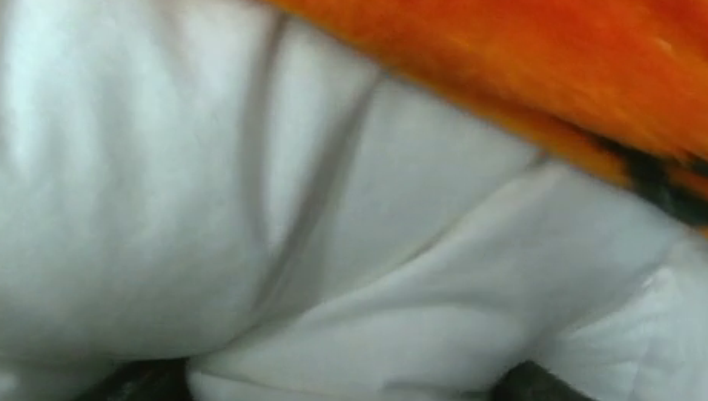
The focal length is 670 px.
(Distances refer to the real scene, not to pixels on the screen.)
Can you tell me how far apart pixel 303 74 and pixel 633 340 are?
0.076m

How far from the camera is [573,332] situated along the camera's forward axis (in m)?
0.115

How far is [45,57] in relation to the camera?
0.083 metres

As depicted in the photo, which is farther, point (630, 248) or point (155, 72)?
point (630, 248)

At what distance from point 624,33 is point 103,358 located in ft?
0.294

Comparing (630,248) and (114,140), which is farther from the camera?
(630,248)

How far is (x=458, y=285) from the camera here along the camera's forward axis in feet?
0.340

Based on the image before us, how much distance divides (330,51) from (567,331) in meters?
0.063

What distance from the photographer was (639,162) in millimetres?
99

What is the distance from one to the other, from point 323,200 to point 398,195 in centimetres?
1.1

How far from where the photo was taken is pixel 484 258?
10.3cm

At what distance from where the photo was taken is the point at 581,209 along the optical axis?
0.342 ft

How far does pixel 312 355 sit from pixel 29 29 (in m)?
0.060

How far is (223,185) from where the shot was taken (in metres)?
0.090

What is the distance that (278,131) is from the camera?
3.62 inches

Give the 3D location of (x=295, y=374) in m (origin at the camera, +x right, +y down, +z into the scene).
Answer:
(-0.009, 0.028, 0.104)

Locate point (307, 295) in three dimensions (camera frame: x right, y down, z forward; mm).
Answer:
(-7, 15, 103)

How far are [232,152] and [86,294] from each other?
2.8 cm

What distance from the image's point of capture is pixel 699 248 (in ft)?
0.386

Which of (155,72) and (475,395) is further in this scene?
(475,395)

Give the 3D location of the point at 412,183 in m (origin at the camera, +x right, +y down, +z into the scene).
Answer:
(0.009, -0.002, 0.100)
